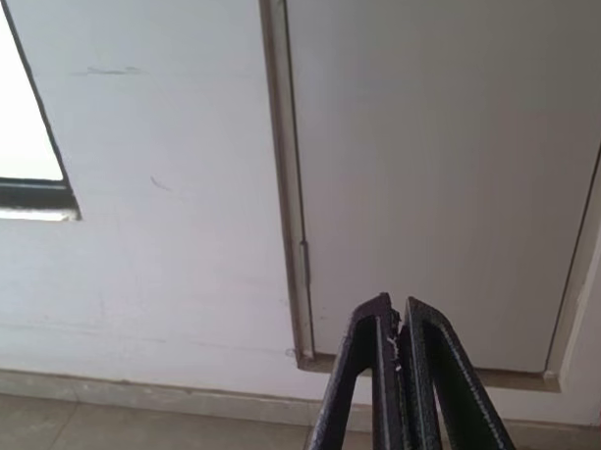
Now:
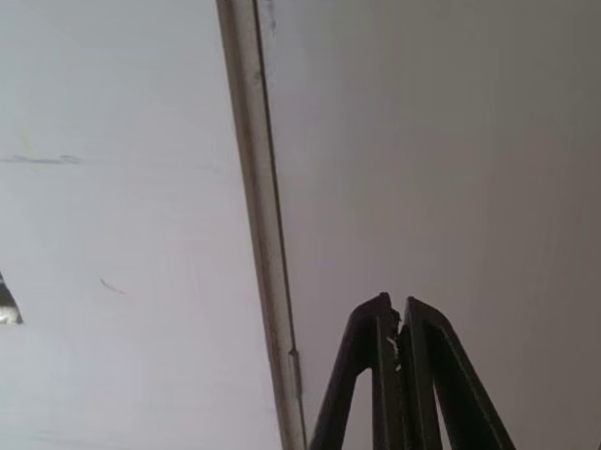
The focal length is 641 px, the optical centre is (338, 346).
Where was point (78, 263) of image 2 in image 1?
[132, 163]
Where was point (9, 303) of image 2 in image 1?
[71, 205]
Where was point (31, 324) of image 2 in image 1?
[90, 221]
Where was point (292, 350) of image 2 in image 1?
[302, 240]
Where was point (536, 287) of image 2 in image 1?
[497, 179]
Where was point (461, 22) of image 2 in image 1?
out of view
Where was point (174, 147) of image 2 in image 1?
[215, 60]
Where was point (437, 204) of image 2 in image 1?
[418, 107]
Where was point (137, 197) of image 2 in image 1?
[184, 103]
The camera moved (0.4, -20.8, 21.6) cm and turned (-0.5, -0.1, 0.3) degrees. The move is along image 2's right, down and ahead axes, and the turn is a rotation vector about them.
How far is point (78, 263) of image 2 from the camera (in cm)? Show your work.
Match in image 1: (132, 163)
Lens distortion: small
With the camera's turn undone = (132, 163) rotated by (0.5, 0.1, -0.3) degrees = (132, 158)
Parallax in y = 158 - 263 = -105 px
Pixels from centre = 158 - 346 = -188 px
Depth = (focal length · move down - pixels from centre · move ahead) / parallax = (641 · (-20.8) - (-188) · 21.6) / (-105) = (-13332.8 - (-4060.8)) / (-105) = -9272 / (-105) = 88.3 cm
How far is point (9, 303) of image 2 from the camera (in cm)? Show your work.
Match in image 1: (71, 205)
Lens distortion: small
With the camera's turn undone = (71, 205) rotated by (0.5, 0.1, -0.3) degrees = (71, 201)
Parallax in y = 201 - 303 = -102 px
Pixels from centre = 201 - 346 = -145 px
Depth = (focal length · move down - pixels from centre · move ahead) / parallax = (641 · (-20.8) - (-145) · 21.6) / (-102) = (-13332.8 - (-3132)) / (-102) = -10200.8 / (-102) = 100.0 cm
